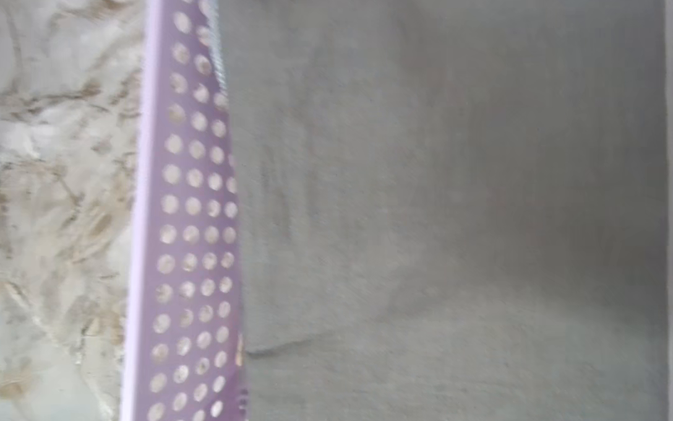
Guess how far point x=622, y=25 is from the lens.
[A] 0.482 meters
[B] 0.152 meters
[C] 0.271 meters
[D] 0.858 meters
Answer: [B]
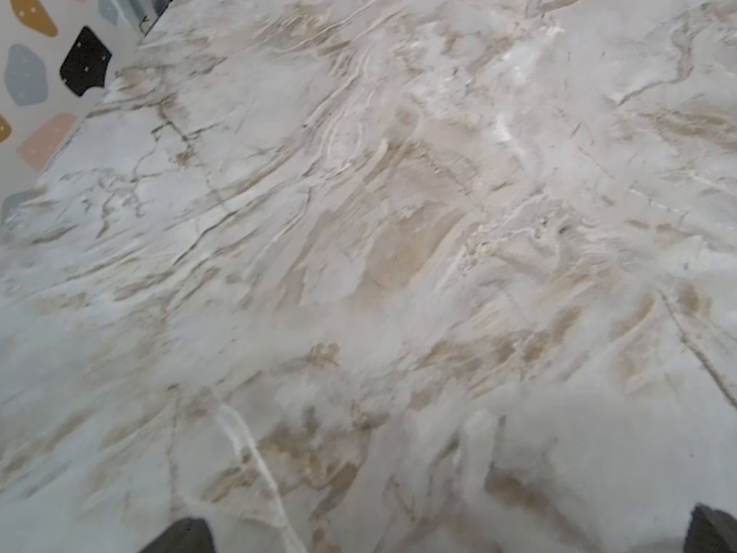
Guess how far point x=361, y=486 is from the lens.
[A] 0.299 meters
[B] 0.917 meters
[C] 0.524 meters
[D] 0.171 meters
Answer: [D]
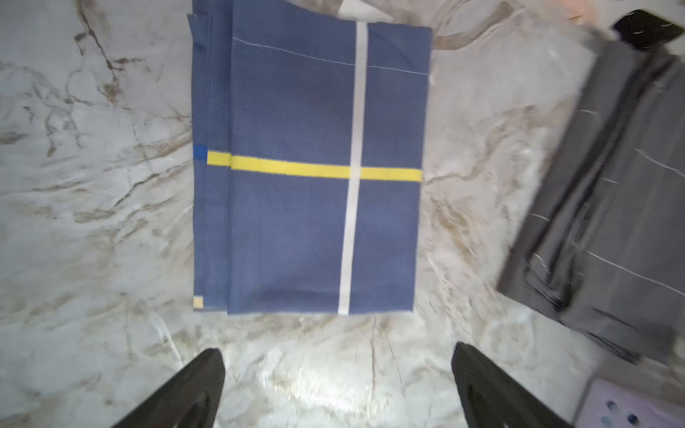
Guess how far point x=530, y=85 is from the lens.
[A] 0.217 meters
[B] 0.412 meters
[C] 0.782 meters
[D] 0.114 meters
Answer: [A]
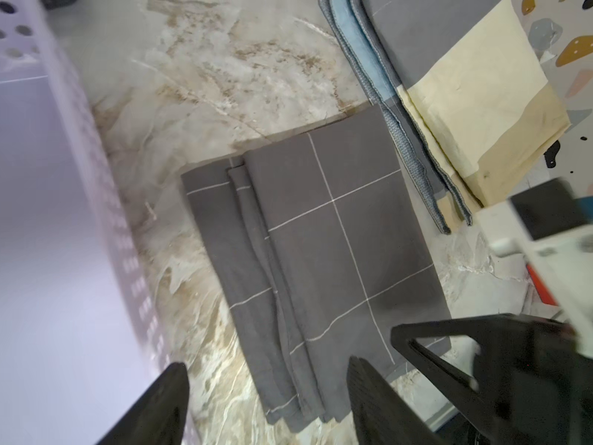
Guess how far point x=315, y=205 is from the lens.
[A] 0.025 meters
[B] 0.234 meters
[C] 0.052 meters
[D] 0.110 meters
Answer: [B]
